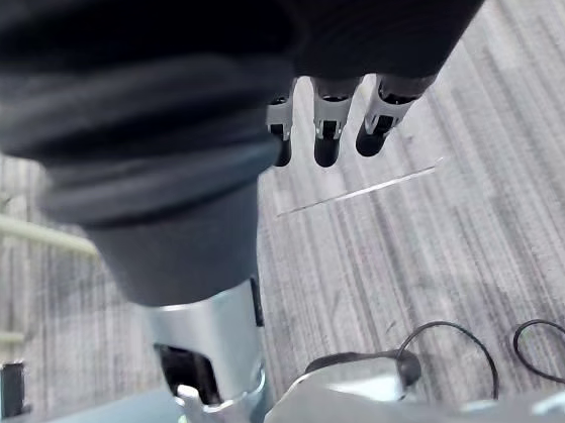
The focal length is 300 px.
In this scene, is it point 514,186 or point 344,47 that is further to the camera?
point 514,186

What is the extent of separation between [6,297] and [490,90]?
124.0 centimetres

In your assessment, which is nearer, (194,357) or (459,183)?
(194,357)

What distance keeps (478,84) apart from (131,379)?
3.030 ft

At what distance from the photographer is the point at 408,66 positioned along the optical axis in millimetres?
88

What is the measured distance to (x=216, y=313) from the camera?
0.204ft

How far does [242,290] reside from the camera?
0.066m

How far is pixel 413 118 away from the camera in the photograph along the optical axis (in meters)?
0.617

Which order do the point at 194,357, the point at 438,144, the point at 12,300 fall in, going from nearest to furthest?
the point at 194,357 → the point at 438,144 → the point at 12,300

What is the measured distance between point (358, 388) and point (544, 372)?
42.8 cm

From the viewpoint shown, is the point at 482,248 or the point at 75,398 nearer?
the point at 482,248

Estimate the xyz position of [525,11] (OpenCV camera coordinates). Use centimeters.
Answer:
(47.6, -39.2, 61.7)

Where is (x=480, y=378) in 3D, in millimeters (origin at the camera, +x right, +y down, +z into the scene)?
(312, 262, 461)

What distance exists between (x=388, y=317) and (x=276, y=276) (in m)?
0.221

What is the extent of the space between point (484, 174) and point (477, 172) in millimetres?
12

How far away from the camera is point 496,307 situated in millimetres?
485

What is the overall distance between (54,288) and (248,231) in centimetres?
91.6

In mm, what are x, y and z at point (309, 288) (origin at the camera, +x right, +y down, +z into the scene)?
(52, 148, 577)

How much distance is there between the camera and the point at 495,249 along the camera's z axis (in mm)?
511

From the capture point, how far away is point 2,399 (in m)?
0.637

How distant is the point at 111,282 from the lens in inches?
27.96

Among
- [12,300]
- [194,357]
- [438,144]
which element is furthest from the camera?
[12,300]

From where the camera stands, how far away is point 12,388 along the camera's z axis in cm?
66.4
